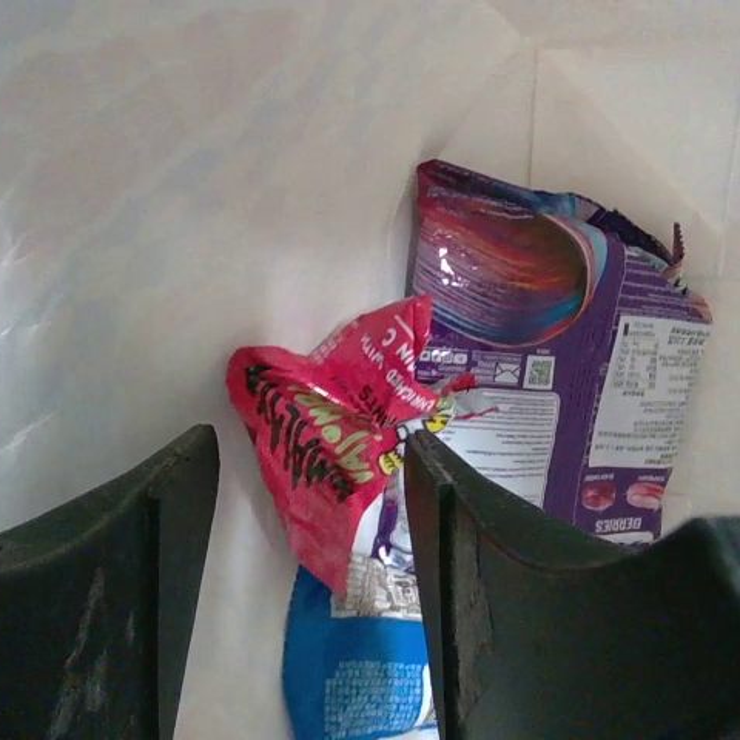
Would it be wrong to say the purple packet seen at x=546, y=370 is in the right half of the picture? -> No
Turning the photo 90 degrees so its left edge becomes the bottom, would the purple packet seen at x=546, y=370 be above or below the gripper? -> Above
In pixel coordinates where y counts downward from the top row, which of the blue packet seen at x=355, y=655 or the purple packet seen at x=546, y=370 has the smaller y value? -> The purple packet
